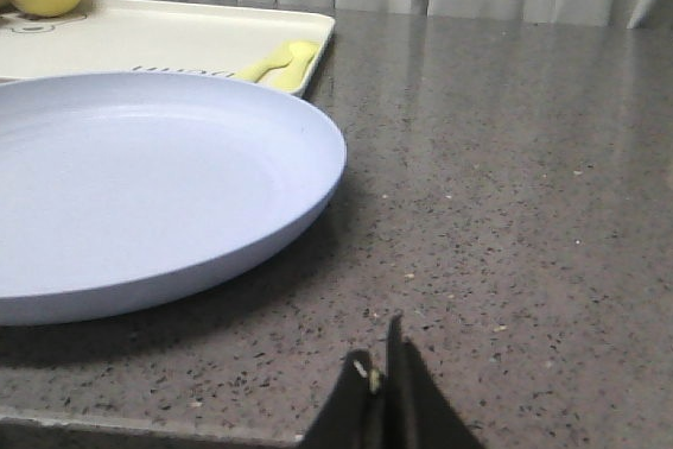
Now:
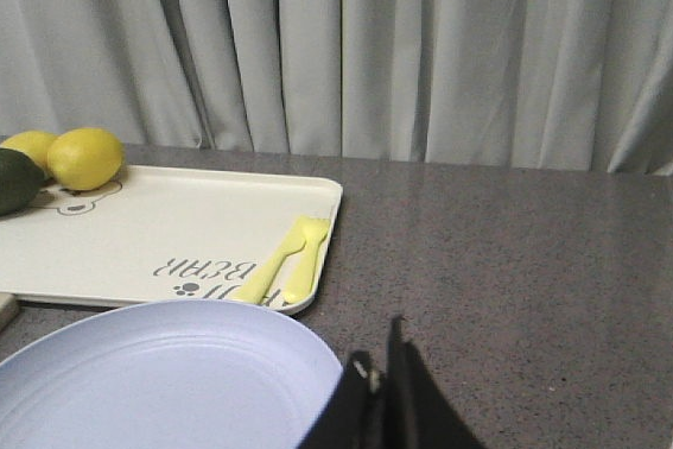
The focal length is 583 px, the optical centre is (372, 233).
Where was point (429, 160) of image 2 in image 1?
[431, 13]
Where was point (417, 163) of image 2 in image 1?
[418, 15]
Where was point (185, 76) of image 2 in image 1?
out of view
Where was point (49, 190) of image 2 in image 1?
[4, 16]
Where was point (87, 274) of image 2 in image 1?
[39, 72]
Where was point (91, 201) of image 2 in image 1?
[51, 24]
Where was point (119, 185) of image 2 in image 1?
[83, 16]
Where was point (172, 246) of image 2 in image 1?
[140, 58]
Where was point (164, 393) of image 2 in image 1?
[122, 161]
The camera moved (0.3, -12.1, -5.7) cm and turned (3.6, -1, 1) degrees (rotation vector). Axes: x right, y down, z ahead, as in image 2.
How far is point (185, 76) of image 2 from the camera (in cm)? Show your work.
Match in image 1: out of view, so can't triangulate
Depth by eye ≈ 74.6 cm
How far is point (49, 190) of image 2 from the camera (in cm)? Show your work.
Match in image 1: (4, 16)
Lens distortion: small
Corrected for the turn = (4, 16) rotated by (-3.6, 1, -1) degrees = (22, 65)
Disparity in y = 65 - 190 = -125 px
Pixels from centre = 65 - 233 = -168 px
Depth = (focal length · move down - pixels from centre · move ahead) / disparity = (583 · (-12.1) - (-168) · (-5.7)) / (-125) = (-7054.3 - 957.6) / (-125) = -8011.9 / (-125) = 64.1 cm
